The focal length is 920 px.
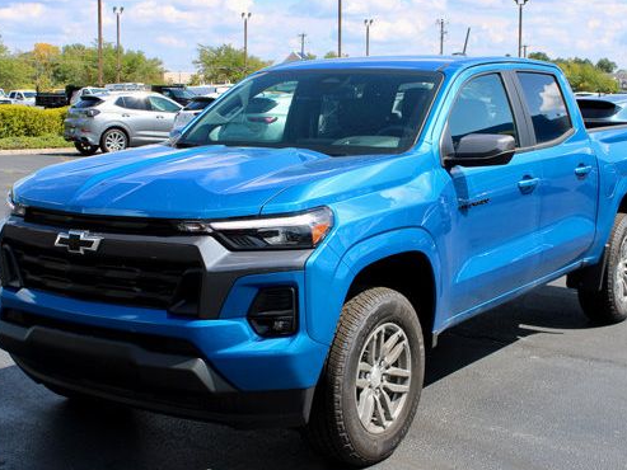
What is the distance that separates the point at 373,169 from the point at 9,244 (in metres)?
1.74

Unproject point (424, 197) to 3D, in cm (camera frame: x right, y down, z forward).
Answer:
(54, -18, 451)

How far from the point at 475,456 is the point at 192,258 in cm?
177

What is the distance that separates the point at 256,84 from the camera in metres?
5.74

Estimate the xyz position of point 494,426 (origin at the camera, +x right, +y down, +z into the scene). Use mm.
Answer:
(959, 1017, 4869)

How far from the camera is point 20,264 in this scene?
4268 mm

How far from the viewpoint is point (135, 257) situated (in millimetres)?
3798

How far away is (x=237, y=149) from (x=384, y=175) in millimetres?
974

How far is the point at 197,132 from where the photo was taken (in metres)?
5.49

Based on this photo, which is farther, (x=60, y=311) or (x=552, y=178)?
(x=552, y=178)

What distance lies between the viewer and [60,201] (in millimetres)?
4066

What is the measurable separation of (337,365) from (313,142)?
4.89ft

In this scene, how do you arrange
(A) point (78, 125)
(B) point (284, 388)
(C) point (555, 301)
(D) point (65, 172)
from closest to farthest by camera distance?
(B) point (284, 388) → (D) point (65, 172) → (C) point (555, 301) → (A) point (78, 125)

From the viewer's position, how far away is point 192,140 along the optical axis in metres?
5.42

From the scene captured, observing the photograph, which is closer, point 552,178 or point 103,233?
point 103,233

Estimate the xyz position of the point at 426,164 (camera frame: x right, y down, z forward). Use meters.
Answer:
(0.57, -0.36, 4.65)

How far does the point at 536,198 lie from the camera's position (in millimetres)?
5589

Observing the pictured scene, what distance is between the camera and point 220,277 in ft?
12.0

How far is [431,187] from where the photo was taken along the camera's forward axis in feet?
15.1

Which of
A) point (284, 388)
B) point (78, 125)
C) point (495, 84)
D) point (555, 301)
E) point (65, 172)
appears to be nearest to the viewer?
point (284, 388)

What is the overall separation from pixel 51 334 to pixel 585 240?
3860mm

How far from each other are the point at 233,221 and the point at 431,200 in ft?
4.05

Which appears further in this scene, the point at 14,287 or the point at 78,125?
the point at 78,125
